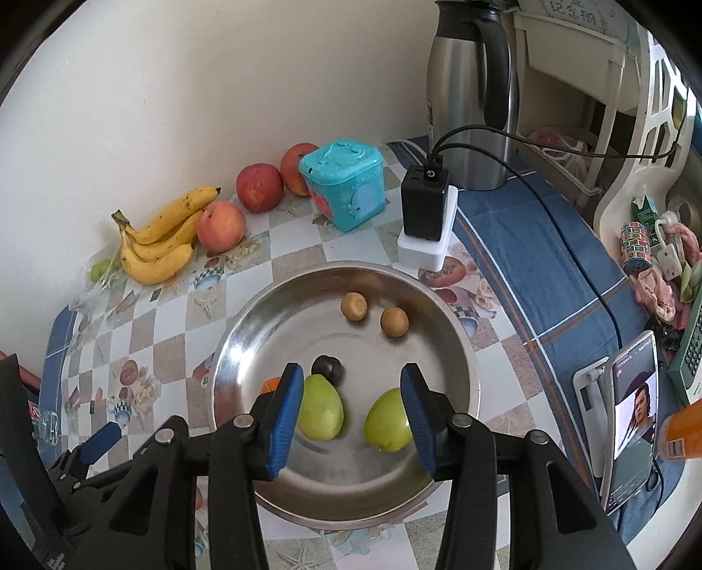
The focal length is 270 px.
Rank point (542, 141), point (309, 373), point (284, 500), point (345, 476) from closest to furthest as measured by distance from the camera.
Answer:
point (284, 500), point (345, 476), point (309, 373), point (542, 141)

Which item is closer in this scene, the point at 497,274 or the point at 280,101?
the point at 497,274

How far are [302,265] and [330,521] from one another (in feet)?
0.866

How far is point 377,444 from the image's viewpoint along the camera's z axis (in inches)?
6.92

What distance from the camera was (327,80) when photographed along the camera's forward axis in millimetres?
311

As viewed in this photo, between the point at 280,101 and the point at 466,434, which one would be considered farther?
the point at 280,101

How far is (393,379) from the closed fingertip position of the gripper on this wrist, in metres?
0.109

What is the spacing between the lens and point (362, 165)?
0.258 metres

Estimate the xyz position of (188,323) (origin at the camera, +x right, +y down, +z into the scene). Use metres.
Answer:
(-0.208, 0.028, 0.303)

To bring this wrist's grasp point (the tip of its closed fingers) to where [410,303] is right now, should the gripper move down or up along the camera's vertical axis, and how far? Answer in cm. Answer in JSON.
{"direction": "up", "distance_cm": 3.5}

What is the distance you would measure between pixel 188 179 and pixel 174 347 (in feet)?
0.957

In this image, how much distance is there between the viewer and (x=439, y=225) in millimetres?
232

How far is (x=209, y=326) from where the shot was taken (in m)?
0.294

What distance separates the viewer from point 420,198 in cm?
21.3

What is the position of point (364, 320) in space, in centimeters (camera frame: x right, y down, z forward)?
(1.4, 1.8, 26.0)

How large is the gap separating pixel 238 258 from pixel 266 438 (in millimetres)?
315

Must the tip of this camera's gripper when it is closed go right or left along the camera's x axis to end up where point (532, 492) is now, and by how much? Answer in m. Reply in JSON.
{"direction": "right", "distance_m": 0.046}

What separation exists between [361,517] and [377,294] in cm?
19.7

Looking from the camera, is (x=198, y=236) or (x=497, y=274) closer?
(x=497, y=274)

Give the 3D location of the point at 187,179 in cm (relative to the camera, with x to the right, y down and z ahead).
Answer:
(-28.5, -21.4, 37.6)

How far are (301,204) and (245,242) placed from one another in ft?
0.325

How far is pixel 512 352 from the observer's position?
21.2 centimetres

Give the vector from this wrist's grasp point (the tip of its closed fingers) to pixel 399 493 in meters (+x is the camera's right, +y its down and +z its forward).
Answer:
(0.036, 0.106, 0.032)

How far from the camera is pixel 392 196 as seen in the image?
1.131 ft

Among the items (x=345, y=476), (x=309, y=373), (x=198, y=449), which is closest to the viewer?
(x=198, y=449)

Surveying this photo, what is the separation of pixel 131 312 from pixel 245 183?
0.287m

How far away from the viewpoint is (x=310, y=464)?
0.201 m
